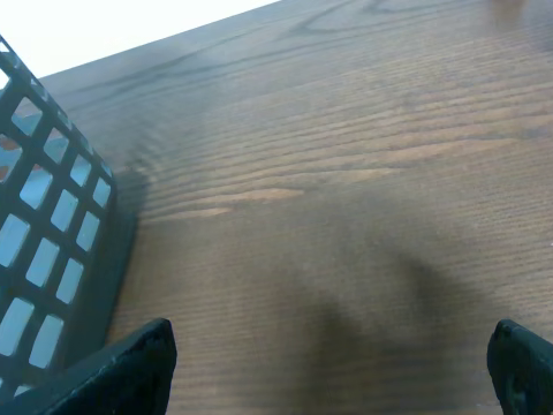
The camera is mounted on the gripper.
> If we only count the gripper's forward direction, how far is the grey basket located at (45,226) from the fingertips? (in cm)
~11.0 cm.
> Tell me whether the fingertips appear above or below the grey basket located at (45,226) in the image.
Below.
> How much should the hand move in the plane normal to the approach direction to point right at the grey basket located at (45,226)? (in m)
Left by 0.157 m, down by 0.028 m.
